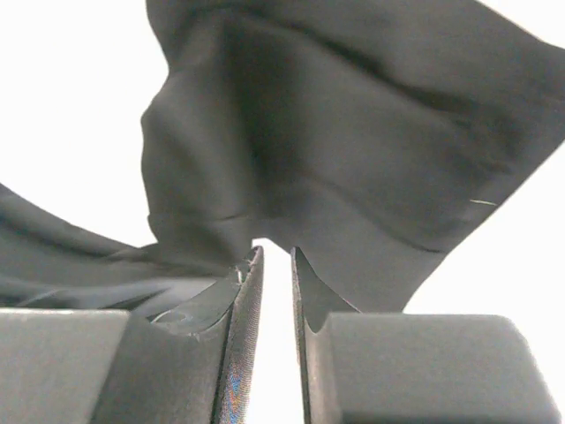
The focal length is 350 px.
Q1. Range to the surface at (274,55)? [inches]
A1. 6.5

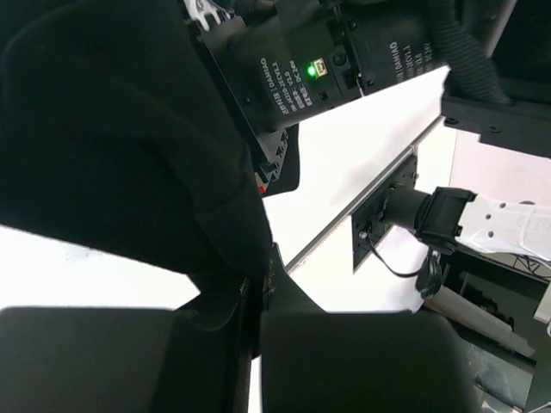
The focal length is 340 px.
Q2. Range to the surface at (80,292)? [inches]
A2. 9.0

